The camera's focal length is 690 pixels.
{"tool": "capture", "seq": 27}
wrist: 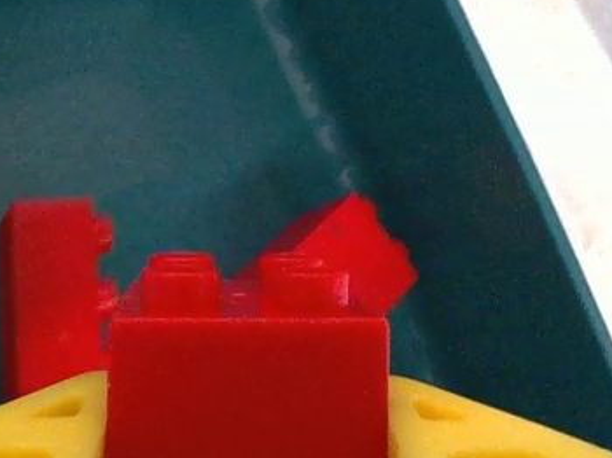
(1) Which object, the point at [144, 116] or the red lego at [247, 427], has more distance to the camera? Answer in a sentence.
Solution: The point at [144, 116] is farther.
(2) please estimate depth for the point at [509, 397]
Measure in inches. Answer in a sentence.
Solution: Its depth is about 8.7 inches.
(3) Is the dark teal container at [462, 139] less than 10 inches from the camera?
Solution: Yes
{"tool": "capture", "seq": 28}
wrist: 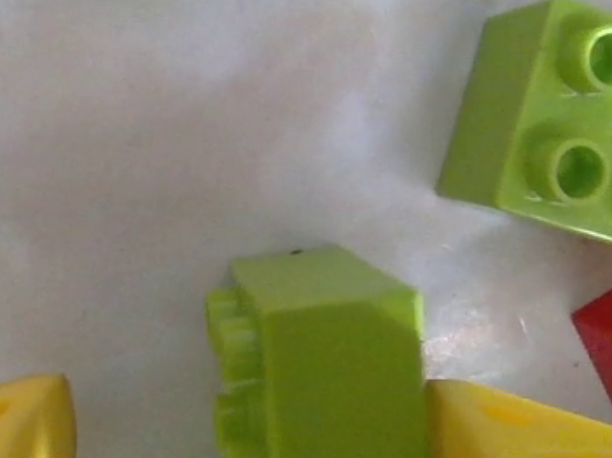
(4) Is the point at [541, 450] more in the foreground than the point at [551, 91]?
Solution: Yes
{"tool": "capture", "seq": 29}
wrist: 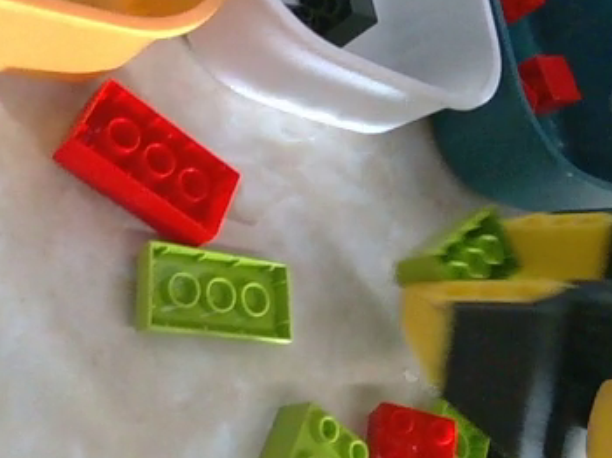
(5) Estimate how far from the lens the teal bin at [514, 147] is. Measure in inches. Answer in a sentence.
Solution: The teal bin at [514, 147] sits about 14.3 inches away.
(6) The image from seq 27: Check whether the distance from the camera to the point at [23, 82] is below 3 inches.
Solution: No
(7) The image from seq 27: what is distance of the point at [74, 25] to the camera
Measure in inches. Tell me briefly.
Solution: 7.9 inches or so.
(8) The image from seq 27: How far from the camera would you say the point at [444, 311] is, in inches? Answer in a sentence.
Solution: Its depth is about 9.1 inches.
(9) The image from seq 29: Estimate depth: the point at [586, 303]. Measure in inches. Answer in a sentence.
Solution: That's 8.4 inches.
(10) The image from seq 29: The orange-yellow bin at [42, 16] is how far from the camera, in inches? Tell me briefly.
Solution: 7.3 inches.
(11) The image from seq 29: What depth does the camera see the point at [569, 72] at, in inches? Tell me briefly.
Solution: 18.5 inches, roughly.
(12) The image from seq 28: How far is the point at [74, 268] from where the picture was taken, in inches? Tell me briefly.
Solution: Roughly 4.1 inches from the viewpoint.
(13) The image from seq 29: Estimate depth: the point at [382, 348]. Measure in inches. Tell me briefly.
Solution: Looks like 12.8 inches.
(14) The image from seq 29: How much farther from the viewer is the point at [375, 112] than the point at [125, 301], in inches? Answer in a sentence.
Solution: The point at [375, 112] sits 3.0 inches further back.
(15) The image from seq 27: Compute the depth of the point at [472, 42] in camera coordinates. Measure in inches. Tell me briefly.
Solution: Looks like 7.6 inches.
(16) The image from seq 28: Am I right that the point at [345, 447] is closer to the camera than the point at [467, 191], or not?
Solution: Yes
